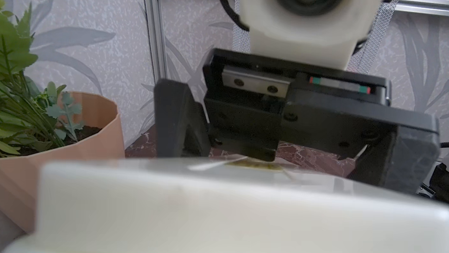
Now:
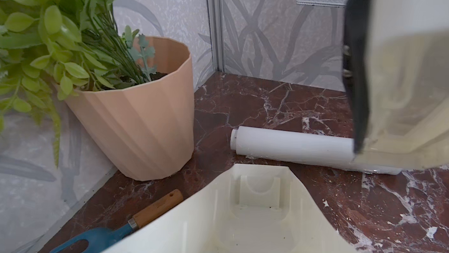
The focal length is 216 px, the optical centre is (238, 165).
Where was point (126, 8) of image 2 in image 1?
[55, 62]
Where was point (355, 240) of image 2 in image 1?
out of view
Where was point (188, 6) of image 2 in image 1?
[129, 60]
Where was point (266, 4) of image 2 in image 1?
hidden
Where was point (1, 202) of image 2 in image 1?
out of view
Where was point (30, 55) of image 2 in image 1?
out of view
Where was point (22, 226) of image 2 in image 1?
out of view
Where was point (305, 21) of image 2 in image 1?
hidden
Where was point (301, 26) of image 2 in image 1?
hidden
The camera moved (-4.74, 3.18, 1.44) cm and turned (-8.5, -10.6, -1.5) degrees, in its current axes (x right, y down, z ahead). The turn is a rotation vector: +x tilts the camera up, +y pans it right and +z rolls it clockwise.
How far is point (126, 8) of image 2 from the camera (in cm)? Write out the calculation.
Same point in image 1: (55, 62)
Lens distortion: small, but non-square pixels can throw off triangulation
Depth by eye ~ 41.8 cm
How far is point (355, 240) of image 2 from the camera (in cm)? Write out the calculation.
Same point in image 1: out of view, so can't triangulate
Depth by eye ~ 32.5 cm
